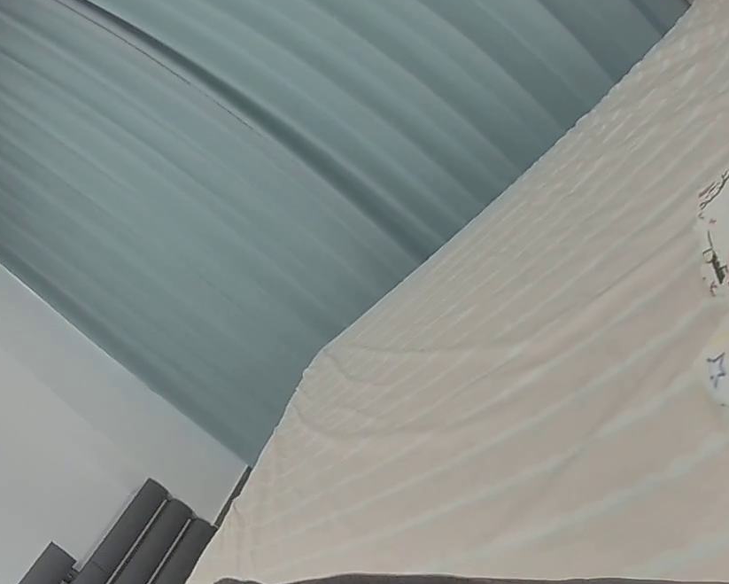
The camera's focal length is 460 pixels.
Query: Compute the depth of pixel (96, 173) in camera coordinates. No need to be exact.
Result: About 1.9 m.
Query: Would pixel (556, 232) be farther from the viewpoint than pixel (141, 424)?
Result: Nope.
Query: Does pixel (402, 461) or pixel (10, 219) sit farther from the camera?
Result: Pixel (10, 219).
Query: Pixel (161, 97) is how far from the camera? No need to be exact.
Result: About 1.7 m.
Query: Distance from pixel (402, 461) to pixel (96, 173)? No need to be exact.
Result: About 2.0 m.
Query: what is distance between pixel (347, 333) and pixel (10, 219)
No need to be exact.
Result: About 2.1 m.
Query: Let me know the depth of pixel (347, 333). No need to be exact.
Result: About 1.6 m.
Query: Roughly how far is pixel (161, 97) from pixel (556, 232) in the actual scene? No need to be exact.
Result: About 1.6 m.
